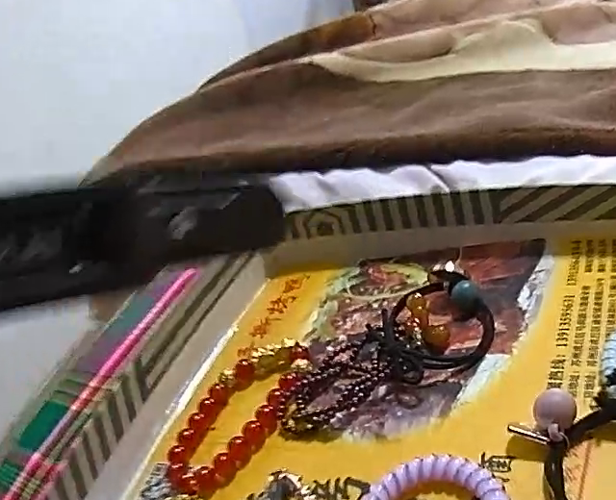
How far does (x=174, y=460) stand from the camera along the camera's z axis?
24.7 cm

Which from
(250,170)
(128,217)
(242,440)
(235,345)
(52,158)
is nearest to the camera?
(128,217)

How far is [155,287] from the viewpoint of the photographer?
432 mm

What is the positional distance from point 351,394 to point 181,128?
2.010 ft

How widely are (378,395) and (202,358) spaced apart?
0.379ft

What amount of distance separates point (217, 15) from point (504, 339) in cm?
182.8

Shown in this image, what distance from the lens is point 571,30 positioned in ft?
2.608

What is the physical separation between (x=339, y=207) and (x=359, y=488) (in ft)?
0.572

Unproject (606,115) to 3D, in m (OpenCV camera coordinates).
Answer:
(0.277, -0.143, 0.516)

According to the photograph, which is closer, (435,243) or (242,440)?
(242,440)

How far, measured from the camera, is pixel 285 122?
2.386ft

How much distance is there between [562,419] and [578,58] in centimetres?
66.5

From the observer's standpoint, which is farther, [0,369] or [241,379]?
[0,369]

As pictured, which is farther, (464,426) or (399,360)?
(399,360)

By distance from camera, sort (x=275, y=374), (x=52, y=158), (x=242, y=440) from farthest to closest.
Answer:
(x=52, y=158) → (x=275, y=374) → (x=242, y=440)

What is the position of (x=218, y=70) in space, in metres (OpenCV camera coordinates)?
(-0.309, -0.578, 1.839)

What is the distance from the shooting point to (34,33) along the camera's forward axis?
1.320 m

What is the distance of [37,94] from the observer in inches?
53.02

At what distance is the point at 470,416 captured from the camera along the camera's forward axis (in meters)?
0.206

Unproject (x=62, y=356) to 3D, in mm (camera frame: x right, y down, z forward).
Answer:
(-627, 226, 1385)

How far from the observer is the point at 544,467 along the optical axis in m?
0.175

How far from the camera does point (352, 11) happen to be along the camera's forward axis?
95.10 inches

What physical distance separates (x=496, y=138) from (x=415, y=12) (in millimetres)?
553
